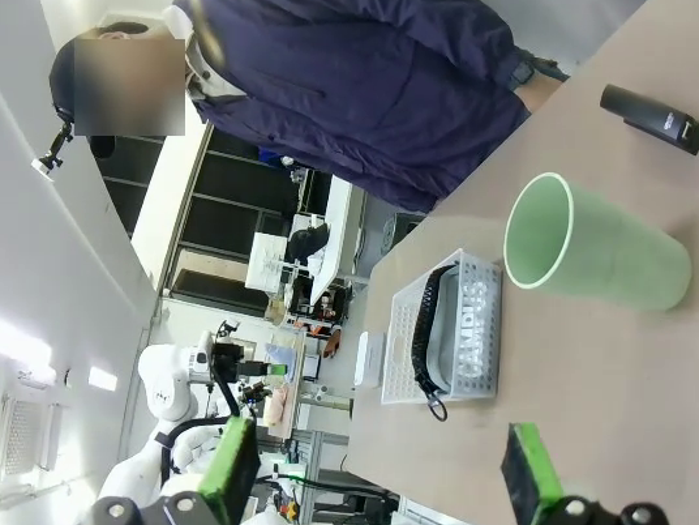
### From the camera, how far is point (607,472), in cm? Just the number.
41.7

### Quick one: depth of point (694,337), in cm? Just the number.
33.1

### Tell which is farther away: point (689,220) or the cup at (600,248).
point (689,220)

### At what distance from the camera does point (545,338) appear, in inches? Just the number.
23.4

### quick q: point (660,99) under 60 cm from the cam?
Yes

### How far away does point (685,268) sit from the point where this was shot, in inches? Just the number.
13.0

